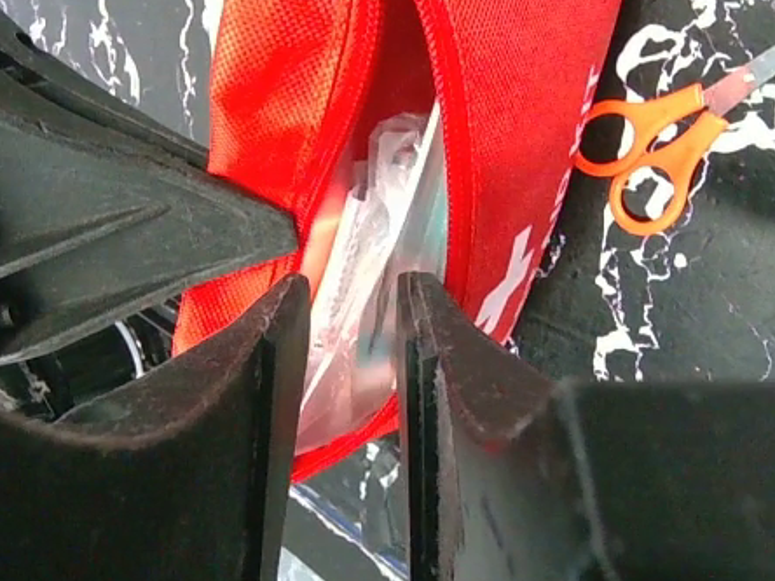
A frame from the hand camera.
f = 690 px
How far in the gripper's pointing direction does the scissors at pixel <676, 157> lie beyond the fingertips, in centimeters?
About 6.1 cm.
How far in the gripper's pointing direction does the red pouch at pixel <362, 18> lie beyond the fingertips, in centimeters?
About 2.6 cm.
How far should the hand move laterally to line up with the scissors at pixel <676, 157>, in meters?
Best guess: 0.097 m right.
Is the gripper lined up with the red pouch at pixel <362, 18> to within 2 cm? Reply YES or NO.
NO.
